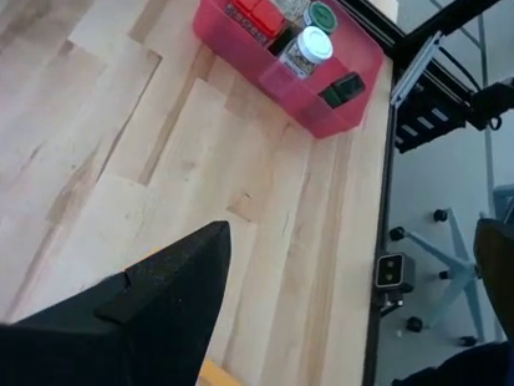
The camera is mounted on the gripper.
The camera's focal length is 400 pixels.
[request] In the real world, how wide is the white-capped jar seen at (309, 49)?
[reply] ~40 millimetres
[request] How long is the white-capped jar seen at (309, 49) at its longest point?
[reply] ~60 millimetres
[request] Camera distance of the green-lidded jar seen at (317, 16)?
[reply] ~506 millimetres
